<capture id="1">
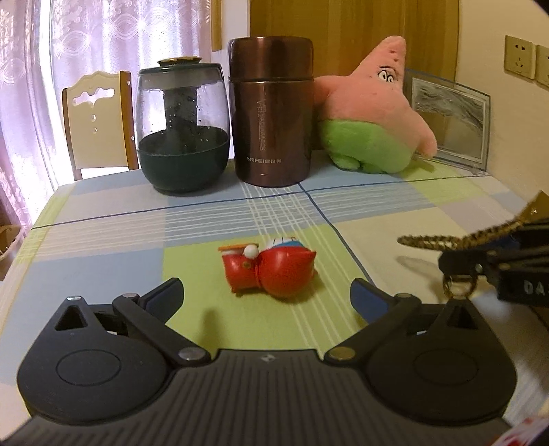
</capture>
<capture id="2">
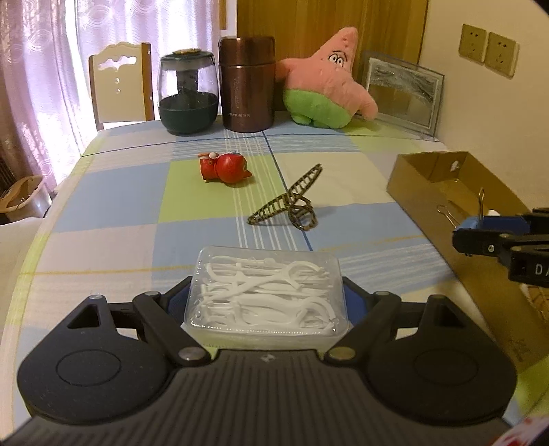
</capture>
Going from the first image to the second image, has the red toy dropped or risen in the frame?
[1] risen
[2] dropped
1

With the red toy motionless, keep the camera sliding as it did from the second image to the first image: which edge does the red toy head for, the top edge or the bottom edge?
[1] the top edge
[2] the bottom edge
2

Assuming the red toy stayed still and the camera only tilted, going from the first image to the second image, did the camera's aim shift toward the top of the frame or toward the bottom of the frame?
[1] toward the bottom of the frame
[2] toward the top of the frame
1

